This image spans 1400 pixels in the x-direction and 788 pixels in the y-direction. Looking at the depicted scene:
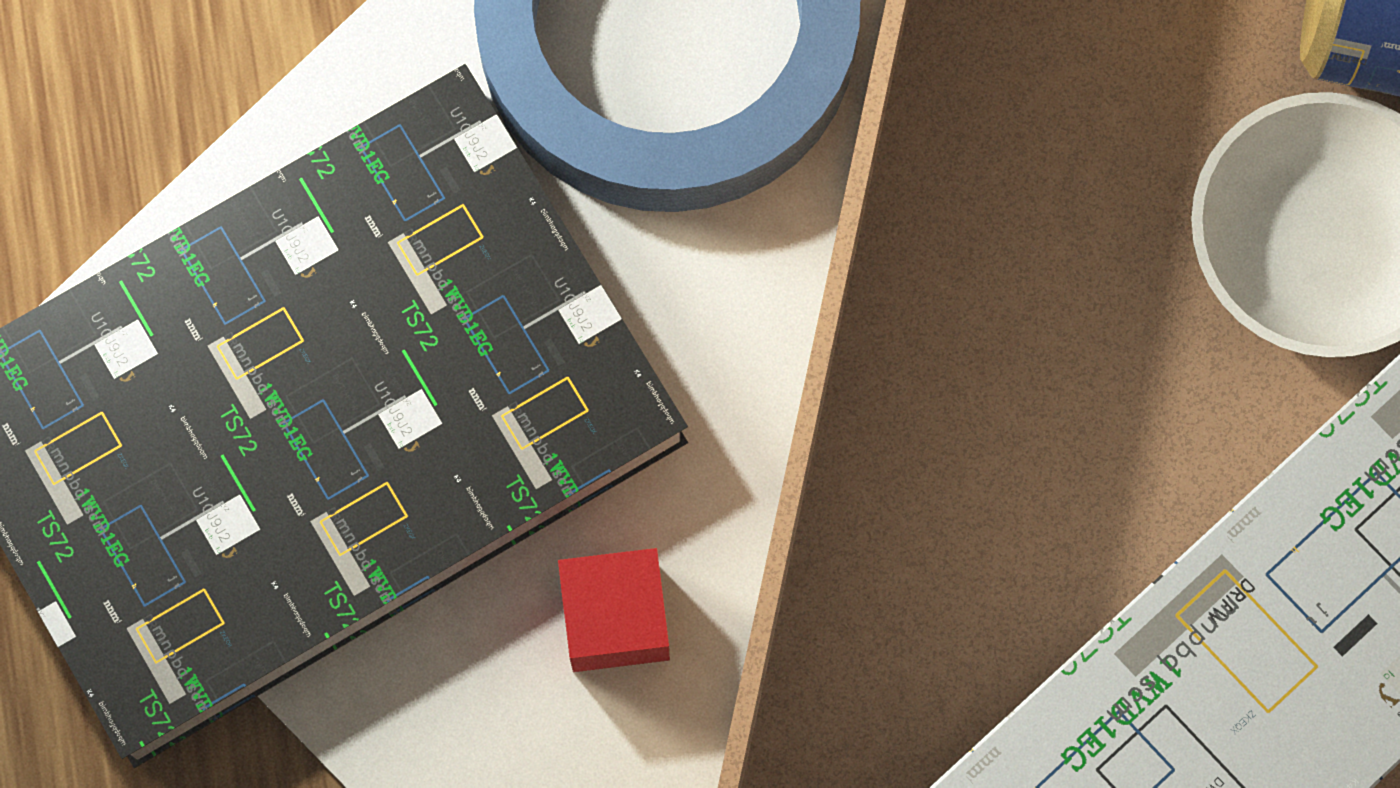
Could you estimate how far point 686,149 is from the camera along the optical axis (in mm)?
1018

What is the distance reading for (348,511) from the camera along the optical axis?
99.7 cm

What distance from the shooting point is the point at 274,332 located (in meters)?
1.008

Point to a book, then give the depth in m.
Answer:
(310, 414), 1.003 m

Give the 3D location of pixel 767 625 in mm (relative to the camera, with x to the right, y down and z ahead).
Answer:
(17, 59, 938)

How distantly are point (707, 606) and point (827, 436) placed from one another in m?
0.058

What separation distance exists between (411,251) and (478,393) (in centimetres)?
4.5

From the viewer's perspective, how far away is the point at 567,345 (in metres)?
1.007

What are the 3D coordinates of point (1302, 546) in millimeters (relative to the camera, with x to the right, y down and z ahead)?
(156, 39, 945)

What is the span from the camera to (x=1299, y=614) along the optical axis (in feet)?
3.088

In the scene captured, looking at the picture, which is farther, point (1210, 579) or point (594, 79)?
point (594, 79)

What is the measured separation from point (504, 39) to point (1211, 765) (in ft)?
0.931

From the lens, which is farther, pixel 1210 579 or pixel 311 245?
pixel 311 245

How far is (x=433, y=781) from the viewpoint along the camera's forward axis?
1004mm

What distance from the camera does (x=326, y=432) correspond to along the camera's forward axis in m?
1.002

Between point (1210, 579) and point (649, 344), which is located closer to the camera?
point (1210, 579)

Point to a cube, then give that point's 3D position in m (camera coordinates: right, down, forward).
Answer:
(614, 610), at (-0.023, 0.058, 0.987)

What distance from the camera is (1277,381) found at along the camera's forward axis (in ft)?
3.363

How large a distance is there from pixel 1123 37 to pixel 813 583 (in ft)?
0.597
